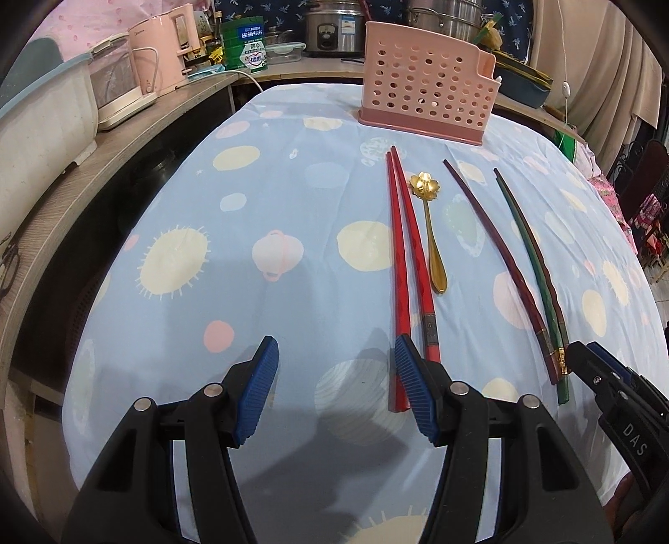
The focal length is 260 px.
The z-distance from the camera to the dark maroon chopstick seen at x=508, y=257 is 170 millimetres.
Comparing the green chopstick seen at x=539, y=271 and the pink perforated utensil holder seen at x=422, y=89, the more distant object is the pink perforated utensil holder.
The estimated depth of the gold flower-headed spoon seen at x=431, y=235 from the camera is 183 millimetres.
